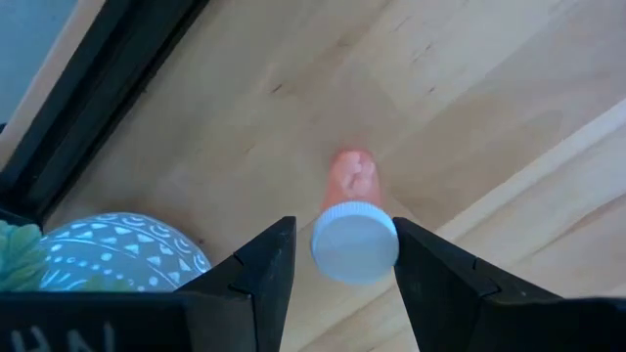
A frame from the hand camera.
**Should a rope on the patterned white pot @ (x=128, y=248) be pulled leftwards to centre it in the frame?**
no

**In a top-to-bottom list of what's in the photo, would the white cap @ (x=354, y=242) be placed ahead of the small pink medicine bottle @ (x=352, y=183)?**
no

